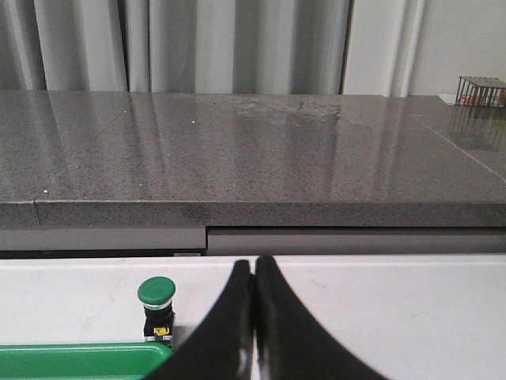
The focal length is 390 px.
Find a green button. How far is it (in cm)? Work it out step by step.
Position in the image: (156, 290)
Edges: (138, 290), (175, 290)
Size in pixels = 175 − 138 = 37 px
Real size ≈ 3.7 cm
Depth = focal length × real size / size in pixels = 390 × 3.7 / 37 = 39.0 cm
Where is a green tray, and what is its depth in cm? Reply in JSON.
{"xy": [99, 360], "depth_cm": 39.6}
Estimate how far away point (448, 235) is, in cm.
58.5
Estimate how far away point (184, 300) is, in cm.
49.7
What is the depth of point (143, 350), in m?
0.398
